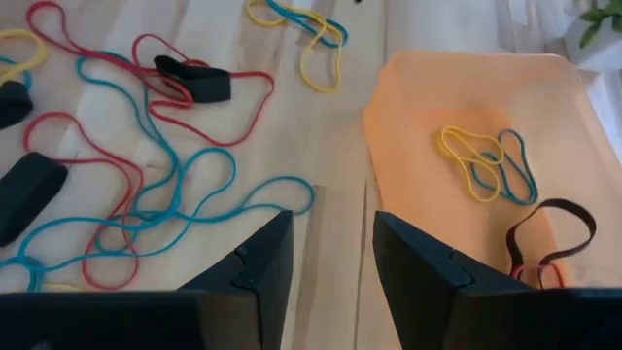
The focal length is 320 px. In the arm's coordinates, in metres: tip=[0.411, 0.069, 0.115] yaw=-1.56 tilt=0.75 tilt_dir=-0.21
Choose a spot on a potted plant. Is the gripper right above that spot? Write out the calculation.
Potted plant: pixel (593, 38)
Spot straight below the gripper: (289, 263)
Gap right in the image ≈ 0.327 m
Gap up in the image ≈ 0.242 m
Image right, in the arm's axes = (cos(yaw), sin(yaw)) = (cos(-1.56), sin(-1.56)) = (0.011, -1.000)
Image up, in the arm's axes = (-sin(yaw), cos(yaw)) = (1.000, 0.011)
Move = gap right · image right + gap up · image up = 0.327 · (0.011, -1.000) + 0.242 · (1.000, 0.011) = (0.246, -0.324) m
Goal = tip + move = (0.411, 0.069) + (0.246, -0.324) = (0.657, -0.255) m
Length of the move = √(0.246² + (-0.324)²) = 0.407 m
Lined up (within 0.02 m)? 0.407 ≥ 0.02, so no
